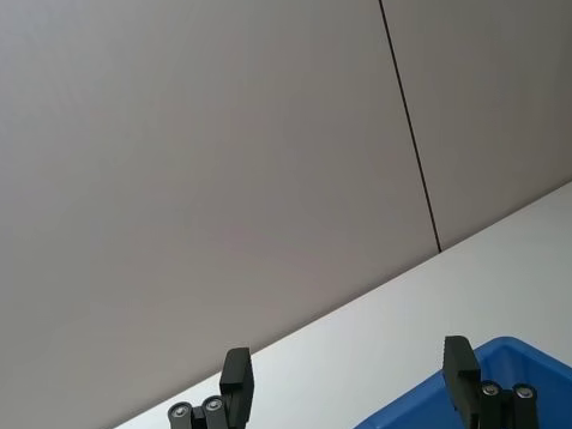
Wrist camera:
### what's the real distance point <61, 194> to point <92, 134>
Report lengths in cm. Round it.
6

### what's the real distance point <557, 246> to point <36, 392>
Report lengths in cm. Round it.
59

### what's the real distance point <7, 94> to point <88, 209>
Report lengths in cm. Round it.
12

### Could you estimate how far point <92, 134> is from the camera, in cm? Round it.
46

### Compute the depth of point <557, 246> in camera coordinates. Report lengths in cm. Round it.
56

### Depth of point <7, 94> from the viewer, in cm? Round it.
43

